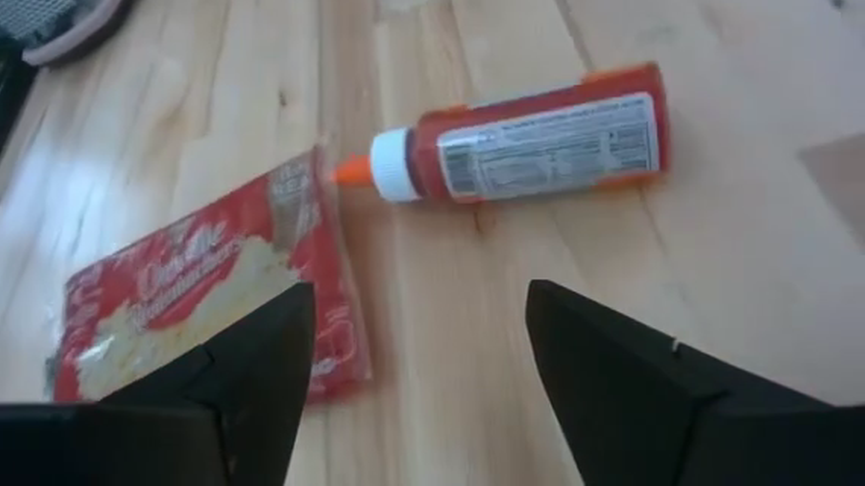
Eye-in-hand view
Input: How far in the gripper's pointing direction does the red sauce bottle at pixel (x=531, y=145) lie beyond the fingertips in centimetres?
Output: 5.5cm
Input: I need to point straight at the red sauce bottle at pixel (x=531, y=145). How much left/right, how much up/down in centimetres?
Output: Right by 3.6cm; up by 2.4cm
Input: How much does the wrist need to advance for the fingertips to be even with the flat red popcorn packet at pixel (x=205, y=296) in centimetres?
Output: 8.5cm
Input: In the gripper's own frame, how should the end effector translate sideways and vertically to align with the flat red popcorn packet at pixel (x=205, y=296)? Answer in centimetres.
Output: Left by 8.4cm; down by 4.6cm
